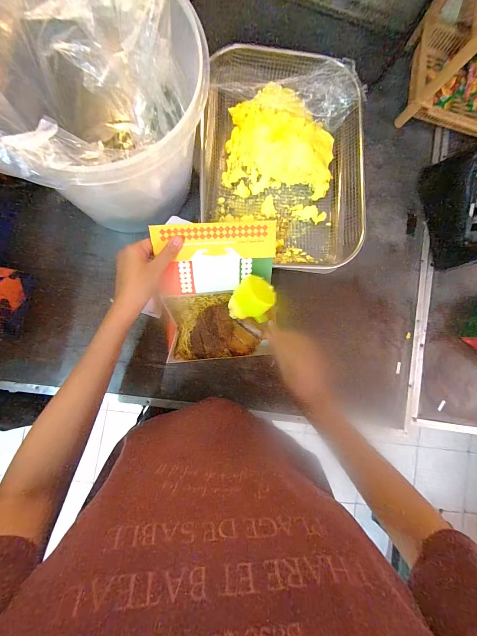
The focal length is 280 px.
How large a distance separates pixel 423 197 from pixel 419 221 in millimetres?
49

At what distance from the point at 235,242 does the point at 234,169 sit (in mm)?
194

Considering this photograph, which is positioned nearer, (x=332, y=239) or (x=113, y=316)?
(x=113, y=316)

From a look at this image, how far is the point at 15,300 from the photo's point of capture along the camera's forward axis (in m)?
0.426

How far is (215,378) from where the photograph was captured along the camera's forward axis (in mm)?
504

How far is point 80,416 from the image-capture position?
0.313 metres

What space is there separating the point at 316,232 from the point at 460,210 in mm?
264

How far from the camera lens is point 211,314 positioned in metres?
0.446

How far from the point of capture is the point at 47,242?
0.473 meters

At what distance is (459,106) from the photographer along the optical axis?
587mm

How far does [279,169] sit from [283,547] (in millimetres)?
540

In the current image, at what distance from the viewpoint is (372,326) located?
537mm

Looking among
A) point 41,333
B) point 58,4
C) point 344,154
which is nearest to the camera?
point 58,4

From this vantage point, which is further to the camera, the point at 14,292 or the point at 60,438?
the point at 14,292

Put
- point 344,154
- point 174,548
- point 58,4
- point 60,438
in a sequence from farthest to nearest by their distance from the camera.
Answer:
point 344,154 > point 58,4 > point 60,438 > point 174,548

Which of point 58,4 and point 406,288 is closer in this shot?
point 58,4

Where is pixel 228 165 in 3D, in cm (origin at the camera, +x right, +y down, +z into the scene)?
(-1.8, -27.5, 51.5)

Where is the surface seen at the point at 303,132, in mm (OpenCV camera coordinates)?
(114, -323, 496)

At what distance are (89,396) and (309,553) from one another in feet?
0.860

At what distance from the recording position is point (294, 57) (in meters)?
0.485

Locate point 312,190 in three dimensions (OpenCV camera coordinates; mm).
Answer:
(139, -242, 539)

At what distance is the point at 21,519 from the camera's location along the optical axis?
258 millimetres

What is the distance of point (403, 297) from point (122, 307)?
504 millimetres
